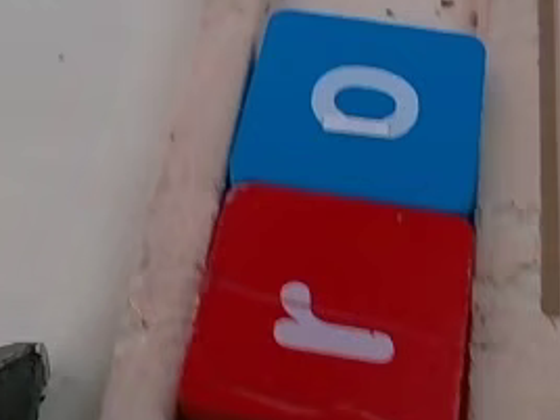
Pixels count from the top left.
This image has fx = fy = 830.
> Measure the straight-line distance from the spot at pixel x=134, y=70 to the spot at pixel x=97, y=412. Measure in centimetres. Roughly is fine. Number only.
5
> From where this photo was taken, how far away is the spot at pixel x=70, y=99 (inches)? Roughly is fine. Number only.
5
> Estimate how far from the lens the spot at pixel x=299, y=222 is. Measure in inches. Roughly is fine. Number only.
4
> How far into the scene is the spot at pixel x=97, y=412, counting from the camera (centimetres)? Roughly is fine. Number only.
10
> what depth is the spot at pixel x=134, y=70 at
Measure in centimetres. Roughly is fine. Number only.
13
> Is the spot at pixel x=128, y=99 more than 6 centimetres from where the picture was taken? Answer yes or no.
Yes
